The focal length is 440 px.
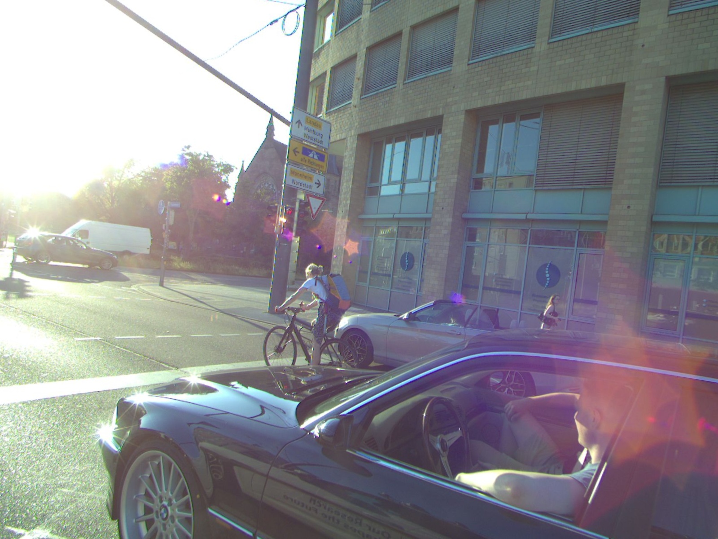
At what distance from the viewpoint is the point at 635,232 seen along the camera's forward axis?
1048 centimetres

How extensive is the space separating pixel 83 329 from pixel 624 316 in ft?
37.9

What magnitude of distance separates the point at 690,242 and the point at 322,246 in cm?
6654

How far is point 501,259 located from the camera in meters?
13.7

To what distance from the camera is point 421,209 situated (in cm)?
1622

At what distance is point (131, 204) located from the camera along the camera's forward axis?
7360 cm

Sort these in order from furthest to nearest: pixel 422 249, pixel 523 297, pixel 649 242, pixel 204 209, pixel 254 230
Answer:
1. pixel 254 230
2. pixel 204 209
3. pixel 422 249
4. pixel 523 297
5. pixel 649 242

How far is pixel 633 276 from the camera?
1044 cm

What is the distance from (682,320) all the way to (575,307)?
249cm

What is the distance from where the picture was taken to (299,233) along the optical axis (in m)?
23.6

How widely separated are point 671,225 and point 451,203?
20.0 feet

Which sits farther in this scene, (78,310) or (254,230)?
(254,230)

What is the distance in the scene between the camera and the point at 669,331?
10.5 meters

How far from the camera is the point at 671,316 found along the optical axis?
416 inches

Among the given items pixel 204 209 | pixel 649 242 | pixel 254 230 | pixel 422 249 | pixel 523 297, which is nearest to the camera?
pixel 649 242

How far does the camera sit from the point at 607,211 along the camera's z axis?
38.2 ft

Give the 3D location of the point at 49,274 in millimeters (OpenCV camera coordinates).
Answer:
(-11882, 210, 17747)

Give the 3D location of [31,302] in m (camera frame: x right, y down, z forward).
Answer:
(-7.18, 0.71, 10.13)

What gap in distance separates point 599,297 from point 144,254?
35.4m

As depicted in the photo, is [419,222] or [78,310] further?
[419,222]

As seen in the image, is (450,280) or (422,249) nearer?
(450,280)

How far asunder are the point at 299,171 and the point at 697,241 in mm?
10664

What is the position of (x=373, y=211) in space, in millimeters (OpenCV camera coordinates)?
(615, -2319, 18443)
